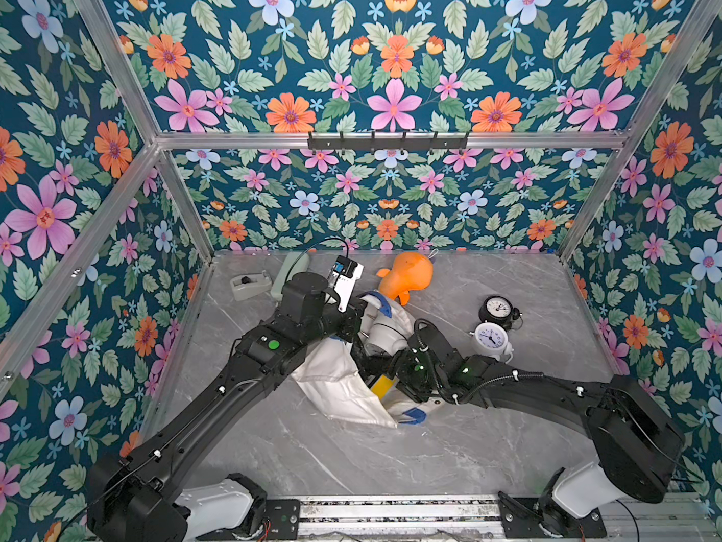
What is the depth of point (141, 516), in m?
0.376
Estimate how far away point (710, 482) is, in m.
0.758
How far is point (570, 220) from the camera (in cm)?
117.1
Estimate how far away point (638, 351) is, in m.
0.955
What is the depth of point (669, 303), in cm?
85.7
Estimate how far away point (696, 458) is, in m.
0.788
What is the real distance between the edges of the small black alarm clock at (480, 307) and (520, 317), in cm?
12.0
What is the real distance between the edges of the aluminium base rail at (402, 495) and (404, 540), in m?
0.079
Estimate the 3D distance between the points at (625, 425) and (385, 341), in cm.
52.0
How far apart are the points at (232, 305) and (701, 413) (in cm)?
116.3
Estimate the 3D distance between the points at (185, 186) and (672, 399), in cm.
135.5
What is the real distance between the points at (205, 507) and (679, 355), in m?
0.982
